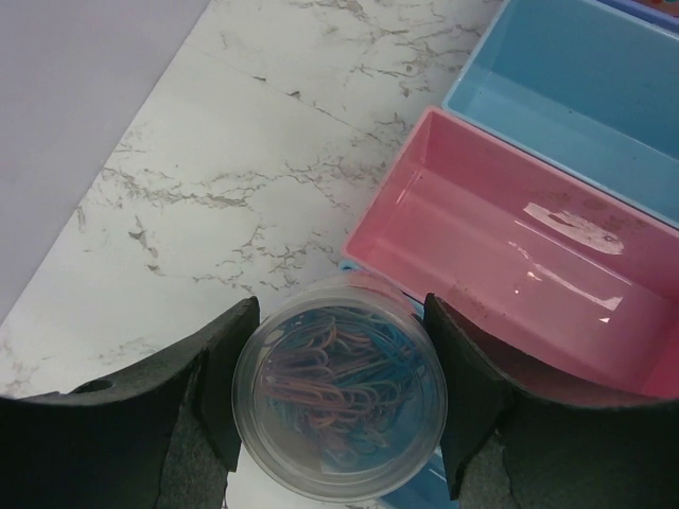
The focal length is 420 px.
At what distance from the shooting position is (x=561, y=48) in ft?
0.672

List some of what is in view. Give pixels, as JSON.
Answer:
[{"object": "clear jar", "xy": [340, 401]}]

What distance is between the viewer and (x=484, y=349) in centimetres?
9.5

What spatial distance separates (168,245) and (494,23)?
21.5cm

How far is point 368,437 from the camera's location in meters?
0.119

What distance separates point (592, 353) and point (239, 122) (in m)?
0.246

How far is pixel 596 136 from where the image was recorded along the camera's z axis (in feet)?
0.766

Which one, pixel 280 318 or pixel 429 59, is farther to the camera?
pixel 429 59

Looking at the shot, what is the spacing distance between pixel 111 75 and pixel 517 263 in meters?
0.260

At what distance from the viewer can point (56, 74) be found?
216mm

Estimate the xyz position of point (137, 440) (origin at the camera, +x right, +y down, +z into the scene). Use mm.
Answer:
(-32, 28, 62)

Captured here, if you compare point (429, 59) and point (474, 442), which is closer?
point (474, 442)

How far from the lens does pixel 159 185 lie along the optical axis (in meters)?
0.266

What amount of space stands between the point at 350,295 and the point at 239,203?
161 millimetres

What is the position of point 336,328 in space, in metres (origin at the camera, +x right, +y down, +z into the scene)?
(-0.003, 0.021, 0.119)

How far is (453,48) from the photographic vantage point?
0.254m

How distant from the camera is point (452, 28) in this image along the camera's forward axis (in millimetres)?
256

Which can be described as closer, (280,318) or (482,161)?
(280,318)
